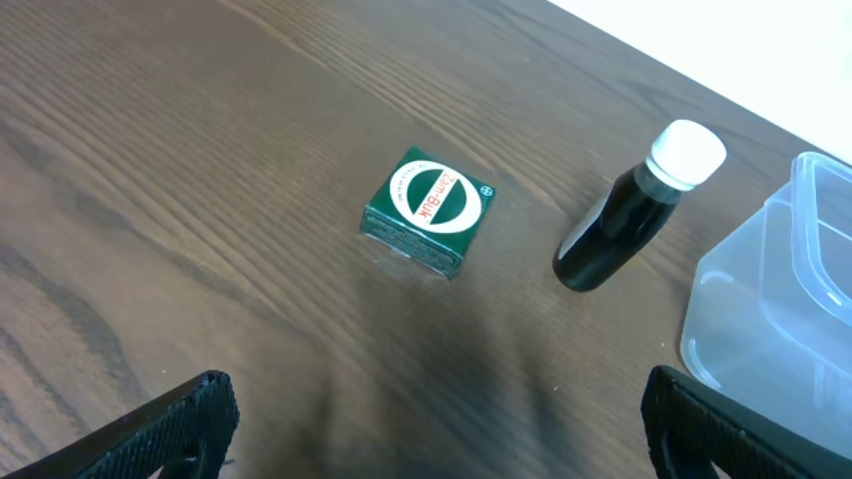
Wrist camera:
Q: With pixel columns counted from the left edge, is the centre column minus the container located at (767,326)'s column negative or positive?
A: Negative.
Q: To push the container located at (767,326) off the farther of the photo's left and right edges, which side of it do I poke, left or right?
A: Right.
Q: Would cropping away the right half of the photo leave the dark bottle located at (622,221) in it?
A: No.
